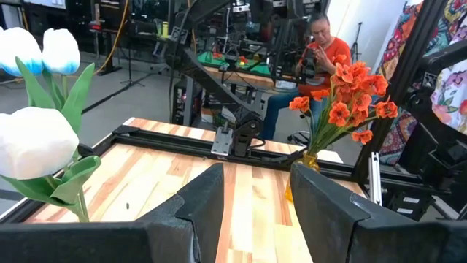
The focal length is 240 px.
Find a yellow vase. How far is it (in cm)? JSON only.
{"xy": [310, 158], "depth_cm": 54.0}
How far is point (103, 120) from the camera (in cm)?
264.8
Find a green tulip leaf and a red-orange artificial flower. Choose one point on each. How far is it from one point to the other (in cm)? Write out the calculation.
Green tulip leaf: at (76, 175), depth ≈ 14.3 cm
Red-orange artificial flower: at (339, 113), depth ≈ 39.7 cm
Gap in the image plane ≈ 27.8 cm
Depth gap = 39.7 - 14.3 = 25.4 cm
Total distance = sqrt(gap in the image plane^2 + depth gap^2) = sqrt(27.8^2 + 25.4^2) = 37.7 cm
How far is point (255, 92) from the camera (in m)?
1.955
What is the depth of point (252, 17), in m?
0.475
